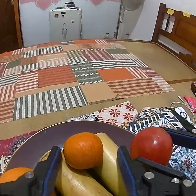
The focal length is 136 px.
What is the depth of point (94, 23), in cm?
164.7
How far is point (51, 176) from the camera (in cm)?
8.4
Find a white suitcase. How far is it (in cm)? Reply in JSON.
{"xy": [65, 25], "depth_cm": 125.6}
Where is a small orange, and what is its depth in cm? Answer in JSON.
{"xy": [83, 150], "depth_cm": 10.6}
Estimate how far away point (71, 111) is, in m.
0.484
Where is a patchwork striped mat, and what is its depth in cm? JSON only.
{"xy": [54, 87], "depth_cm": 56.9}
